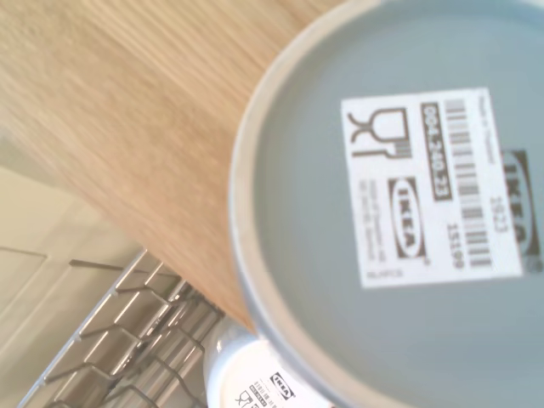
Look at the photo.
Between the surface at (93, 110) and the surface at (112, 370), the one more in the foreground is the surface at (93, 110).
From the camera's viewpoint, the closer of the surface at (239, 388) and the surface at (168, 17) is the surface at (168, 17).
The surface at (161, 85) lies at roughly eighteen centimetres from the camera.
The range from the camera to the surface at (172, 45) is nineteen centimetres.
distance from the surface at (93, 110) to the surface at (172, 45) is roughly four centimetres
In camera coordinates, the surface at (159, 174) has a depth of eighteen centimetres.
